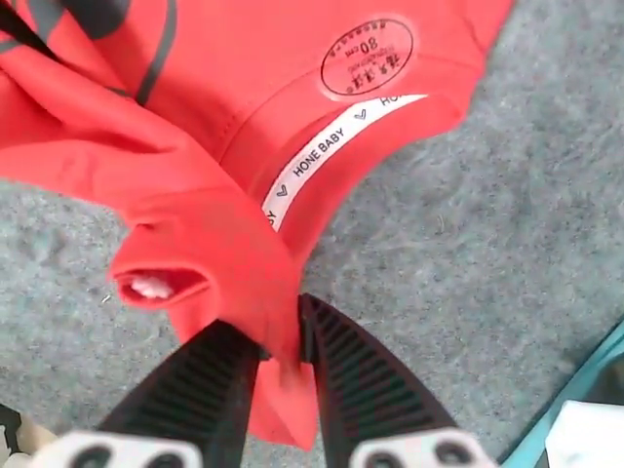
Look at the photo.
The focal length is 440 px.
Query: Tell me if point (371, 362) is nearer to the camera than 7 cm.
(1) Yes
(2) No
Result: (2) No
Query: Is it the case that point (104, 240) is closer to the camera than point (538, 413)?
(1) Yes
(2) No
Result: (1) Yes
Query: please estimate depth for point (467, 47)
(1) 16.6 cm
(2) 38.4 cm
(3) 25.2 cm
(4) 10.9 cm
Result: (1) 16.6 cm
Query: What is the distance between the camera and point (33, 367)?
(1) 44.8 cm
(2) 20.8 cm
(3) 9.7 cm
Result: (2) 20.8 cm
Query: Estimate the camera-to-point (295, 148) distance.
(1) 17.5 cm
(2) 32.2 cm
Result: (1) 17.5 cm
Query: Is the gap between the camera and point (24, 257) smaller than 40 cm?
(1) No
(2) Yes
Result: (2) Yes
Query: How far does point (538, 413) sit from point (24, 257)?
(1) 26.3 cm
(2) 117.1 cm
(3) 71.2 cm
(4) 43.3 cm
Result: (1) 26.3 cm
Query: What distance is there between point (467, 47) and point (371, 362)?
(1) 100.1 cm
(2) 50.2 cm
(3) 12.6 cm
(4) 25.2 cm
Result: (3) 12.6 cm
